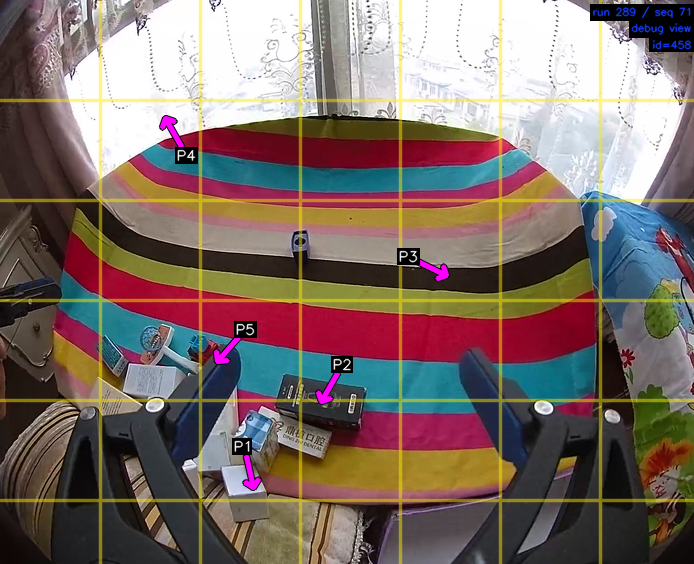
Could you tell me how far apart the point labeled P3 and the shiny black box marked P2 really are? I get 10.1 in.
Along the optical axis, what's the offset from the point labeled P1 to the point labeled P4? 13.0 in farther.
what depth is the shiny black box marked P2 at Close to 9.8 in.
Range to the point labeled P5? Looks like 3.7 in.
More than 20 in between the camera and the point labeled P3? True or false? false
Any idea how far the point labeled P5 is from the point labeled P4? Just about 29.0 in.
